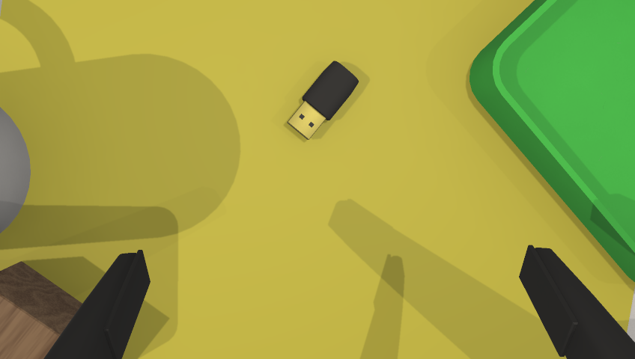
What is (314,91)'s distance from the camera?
21.0 centimetres

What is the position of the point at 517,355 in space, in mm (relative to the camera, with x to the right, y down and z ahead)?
(96, 84, 238)

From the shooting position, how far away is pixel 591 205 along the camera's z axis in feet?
0.712

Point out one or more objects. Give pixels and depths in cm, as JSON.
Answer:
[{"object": "USB stick", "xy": [323, 99], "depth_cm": 21.0}]

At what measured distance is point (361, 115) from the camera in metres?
0.223

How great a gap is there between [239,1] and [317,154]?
73 mm

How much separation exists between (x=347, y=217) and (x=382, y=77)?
6.5 centimetres

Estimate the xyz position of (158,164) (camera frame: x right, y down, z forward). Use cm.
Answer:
(-6.8, -0.6, 21.3)

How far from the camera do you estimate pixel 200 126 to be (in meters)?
0.214

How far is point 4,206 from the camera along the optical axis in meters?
0.190

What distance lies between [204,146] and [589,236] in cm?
18.6

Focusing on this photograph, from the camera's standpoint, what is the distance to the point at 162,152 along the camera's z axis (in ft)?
0.697

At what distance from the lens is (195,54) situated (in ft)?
0.696

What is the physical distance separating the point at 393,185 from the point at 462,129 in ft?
0.135

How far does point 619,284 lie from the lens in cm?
24.3

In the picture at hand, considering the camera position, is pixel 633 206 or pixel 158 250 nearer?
pixel 158 250

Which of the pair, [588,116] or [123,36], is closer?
[123,36]

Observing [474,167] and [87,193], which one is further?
[474,167]
